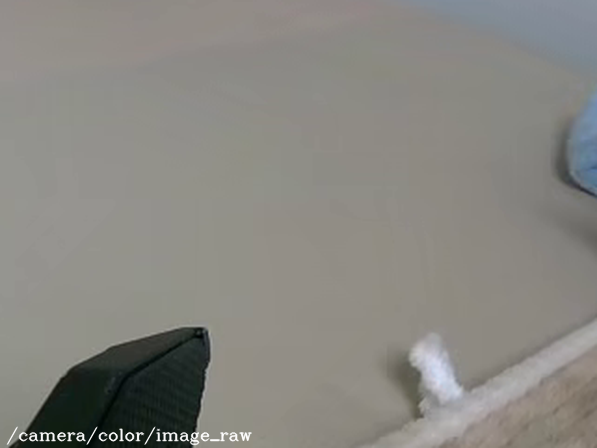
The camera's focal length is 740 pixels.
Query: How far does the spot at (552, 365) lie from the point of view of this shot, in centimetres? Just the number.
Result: 22.9
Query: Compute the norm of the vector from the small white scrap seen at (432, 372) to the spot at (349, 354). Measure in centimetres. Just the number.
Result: 2.7
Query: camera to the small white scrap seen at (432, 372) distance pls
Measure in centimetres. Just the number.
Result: 21.4
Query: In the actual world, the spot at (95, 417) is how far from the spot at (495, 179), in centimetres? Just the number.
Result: 33.0
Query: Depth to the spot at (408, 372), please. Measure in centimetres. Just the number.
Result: 22.1
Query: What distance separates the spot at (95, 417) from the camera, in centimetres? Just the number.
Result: 7.0
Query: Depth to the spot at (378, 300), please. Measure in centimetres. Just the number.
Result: 25.5
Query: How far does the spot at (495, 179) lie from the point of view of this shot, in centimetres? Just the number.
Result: 37.5
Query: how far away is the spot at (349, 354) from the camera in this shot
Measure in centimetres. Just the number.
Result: 22.4
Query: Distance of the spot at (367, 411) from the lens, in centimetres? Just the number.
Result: 20.3
